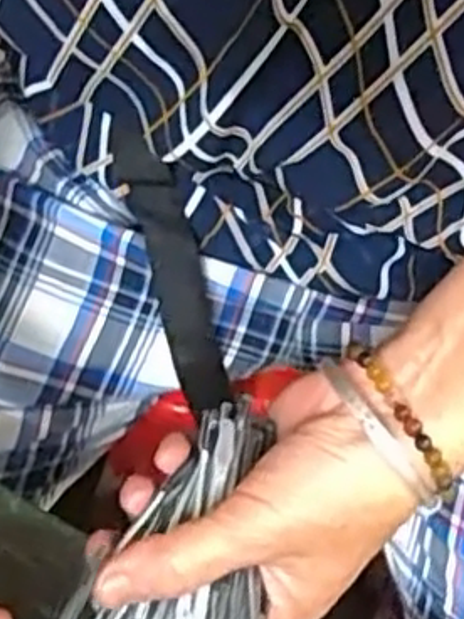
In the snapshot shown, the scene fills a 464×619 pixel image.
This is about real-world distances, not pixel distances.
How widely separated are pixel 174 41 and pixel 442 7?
0.313ft

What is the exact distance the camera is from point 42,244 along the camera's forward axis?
486mm

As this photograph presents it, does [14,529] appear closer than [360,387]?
No

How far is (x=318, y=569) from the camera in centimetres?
32.6

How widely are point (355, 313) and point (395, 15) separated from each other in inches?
8.47

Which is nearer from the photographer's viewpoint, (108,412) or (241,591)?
(241,591)

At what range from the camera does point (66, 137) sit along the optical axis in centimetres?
45.2

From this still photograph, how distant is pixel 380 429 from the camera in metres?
0.31

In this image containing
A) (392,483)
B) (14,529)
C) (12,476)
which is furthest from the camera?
(12,476)

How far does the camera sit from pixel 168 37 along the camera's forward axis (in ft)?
0.98

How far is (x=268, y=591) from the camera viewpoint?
333 millimetres

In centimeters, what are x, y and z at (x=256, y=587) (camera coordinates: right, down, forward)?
(0.9, 9.3, 33.3)

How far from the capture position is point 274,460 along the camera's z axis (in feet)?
1.05

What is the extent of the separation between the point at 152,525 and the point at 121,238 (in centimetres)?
17.1

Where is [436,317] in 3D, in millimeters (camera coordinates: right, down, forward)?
(72, 3, 328)

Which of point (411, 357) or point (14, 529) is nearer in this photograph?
point (411, 357)

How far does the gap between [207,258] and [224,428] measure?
0.13 metres

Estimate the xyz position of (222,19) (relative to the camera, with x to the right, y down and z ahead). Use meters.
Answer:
(-0.003, -0.090, 0.284)

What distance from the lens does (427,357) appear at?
0.32 metres

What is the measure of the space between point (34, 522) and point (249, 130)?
21.0 cm

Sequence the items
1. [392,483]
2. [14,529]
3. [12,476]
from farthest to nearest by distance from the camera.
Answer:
[12,476]
[14,529]
[392,483]

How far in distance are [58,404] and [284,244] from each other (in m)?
0.17

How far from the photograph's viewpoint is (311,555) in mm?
320
